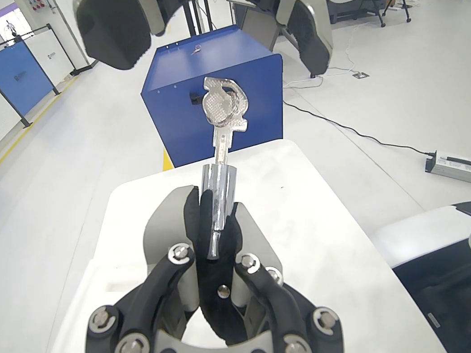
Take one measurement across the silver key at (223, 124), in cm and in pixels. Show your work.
Actual span ≈ 4.9 cm
Endpoints: (222, 163), (226, 79)
Apparent span = √((226 - 222)² + (163 - 79)²) = 84 px
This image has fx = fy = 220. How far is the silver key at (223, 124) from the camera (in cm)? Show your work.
Distance from the camera = focal length × actual span / apparent span = 220 × 4.9 / 84 = 12.8 cm
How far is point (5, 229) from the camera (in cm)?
172.9
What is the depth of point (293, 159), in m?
0.59
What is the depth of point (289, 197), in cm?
51.4
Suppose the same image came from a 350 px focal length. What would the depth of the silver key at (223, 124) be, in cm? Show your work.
Distance from the camera = focal length × actual span / apparent span = 350 × 4.9 / 84 = 20.4 cm
